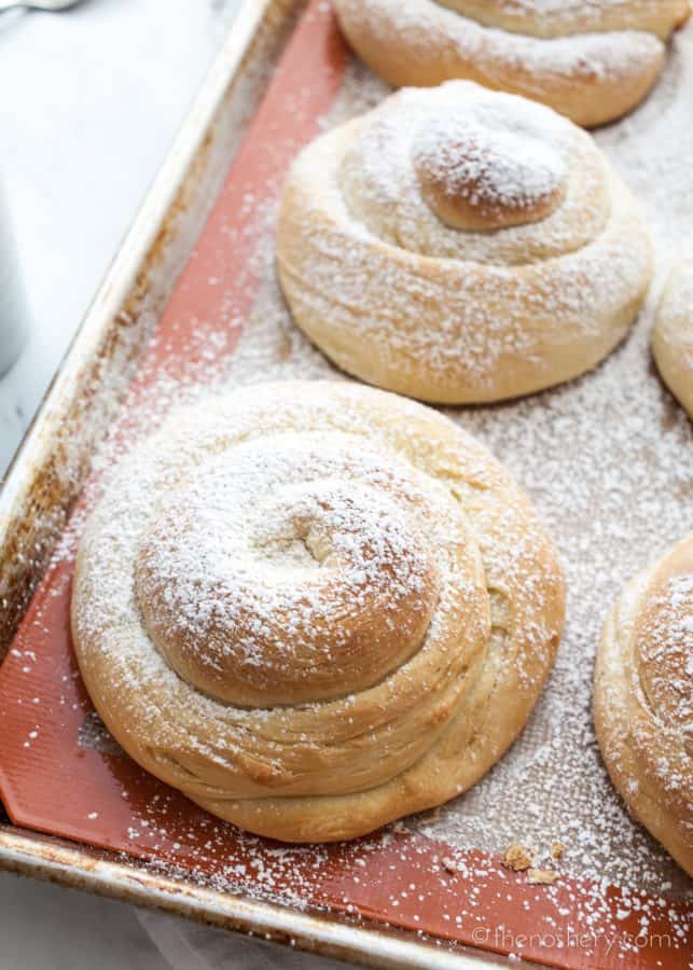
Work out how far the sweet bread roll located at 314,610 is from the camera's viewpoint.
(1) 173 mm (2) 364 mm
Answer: (2)
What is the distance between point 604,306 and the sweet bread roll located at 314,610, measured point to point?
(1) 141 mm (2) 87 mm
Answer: (1)
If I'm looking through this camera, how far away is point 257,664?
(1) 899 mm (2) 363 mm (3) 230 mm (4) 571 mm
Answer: (2)
